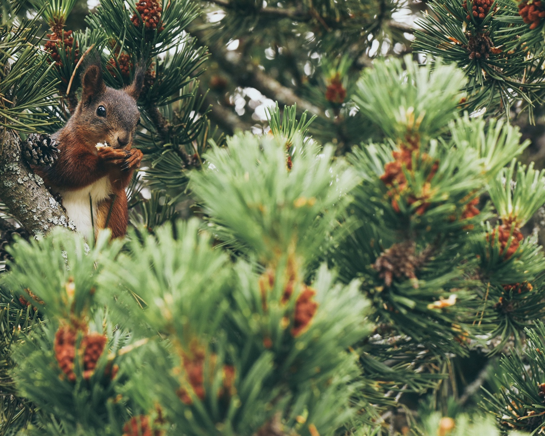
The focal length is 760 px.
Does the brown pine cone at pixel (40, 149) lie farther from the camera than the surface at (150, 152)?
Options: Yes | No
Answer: No
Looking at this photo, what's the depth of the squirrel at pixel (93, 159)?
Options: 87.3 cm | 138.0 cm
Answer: 87.3 cm
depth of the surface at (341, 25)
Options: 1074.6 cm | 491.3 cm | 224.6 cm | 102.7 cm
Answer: 102.7 cm
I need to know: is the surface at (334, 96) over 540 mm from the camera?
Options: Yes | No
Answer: Yes
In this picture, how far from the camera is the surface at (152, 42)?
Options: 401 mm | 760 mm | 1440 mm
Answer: 760 mm
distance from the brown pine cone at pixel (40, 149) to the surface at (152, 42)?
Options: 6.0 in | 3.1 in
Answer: 6.0 in
